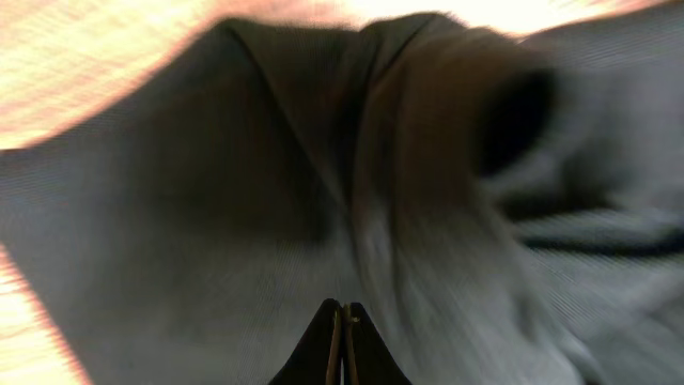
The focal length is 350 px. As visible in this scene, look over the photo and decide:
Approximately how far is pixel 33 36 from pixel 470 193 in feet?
0.498

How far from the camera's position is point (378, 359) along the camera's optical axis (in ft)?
0.203

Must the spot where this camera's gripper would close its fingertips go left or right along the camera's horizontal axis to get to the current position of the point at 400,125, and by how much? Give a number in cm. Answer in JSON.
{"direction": "right", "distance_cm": 2.0}

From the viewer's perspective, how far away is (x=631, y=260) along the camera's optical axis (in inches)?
5.31

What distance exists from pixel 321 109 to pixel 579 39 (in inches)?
3.29

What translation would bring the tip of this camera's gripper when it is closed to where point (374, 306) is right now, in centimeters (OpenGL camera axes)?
(1.3, -1.1, -4.1)

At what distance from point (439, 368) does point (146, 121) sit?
147 mm

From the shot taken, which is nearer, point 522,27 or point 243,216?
point 522,27

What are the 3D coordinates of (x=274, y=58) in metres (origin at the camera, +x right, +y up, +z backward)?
(-0.022, 0.043, -0.110)

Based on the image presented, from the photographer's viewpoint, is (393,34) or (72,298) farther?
(72,298)

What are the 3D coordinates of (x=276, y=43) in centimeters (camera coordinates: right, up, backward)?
(-2.1, 4.7, -10.9)

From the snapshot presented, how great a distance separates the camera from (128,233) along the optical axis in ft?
0.437

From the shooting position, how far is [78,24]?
107mm

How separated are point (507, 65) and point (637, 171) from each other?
0.207 feet

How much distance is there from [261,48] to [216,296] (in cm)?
9.8

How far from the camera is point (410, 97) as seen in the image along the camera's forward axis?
0.369ft

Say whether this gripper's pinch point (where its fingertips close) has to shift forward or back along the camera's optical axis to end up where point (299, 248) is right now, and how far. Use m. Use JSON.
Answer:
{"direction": "forward", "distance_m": 0.039}

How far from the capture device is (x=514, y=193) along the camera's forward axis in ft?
0.407

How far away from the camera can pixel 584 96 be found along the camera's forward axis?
0.112m

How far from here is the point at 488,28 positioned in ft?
0.357

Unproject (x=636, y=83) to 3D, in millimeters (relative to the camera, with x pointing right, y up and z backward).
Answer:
(95, 35, -111)

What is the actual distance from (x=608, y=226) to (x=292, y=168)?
120 mm

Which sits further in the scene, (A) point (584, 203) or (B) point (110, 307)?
(B) point (110, 307)

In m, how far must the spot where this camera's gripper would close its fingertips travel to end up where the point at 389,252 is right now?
0.041

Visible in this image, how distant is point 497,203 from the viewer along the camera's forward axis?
0.125m
